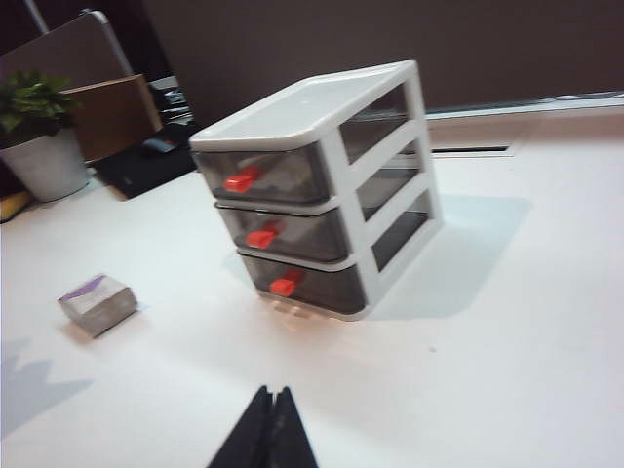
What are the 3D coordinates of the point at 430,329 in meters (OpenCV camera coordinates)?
(0.083, 0.071, 0.326)

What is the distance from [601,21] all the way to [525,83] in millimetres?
111

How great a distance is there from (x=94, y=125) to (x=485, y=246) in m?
1.02

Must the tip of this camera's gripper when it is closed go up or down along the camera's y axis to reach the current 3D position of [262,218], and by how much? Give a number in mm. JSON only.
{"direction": "up", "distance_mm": 48}

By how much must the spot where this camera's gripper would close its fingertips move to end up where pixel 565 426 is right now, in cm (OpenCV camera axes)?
(14.1, 6.6, 14.1)

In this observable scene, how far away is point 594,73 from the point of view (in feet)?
1.86

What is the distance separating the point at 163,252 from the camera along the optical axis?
1.892 ft

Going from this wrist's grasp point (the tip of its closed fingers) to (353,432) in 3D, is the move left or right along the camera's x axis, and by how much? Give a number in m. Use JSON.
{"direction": "right", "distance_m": 0.031}

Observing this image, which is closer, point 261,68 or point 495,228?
point 495,228

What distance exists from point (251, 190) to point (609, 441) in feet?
0.89

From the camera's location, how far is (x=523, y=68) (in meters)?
0.61

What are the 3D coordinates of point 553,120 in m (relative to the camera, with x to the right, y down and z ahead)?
(0.314, -0.149, 0.594)

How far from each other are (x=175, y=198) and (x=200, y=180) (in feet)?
0.21

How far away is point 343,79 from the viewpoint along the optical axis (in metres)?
0.41

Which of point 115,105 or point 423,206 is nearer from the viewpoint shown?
point 423,206

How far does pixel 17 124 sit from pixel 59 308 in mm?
499

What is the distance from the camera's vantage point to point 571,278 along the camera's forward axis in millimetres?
331

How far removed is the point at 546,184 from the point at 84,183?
0.93 metres

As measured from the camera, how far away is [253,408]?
0.293 ft

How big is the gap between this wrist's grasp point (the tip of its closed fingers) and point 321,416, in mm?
207

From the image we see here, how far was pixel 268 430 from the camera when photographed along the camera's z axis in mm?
90

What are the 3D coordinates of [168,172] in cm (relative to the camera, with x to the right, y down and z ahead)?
(-28.4, -11.5, 84.5)

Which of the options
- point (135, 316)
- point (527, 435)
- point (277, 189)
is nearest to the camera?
point (527, 435)

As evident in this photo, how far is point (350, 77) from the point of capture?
0.40 meters

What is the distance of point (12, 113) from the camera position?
83.4 centimetres

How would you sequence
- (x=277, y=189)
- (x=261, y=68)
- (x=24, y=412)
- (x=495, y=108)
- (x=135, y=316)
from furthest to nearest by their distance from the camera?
(x=261, y=68)
(x=495, y=108)
(x=135, y=316)
(x=24, y=412)
(x=277, y=189)
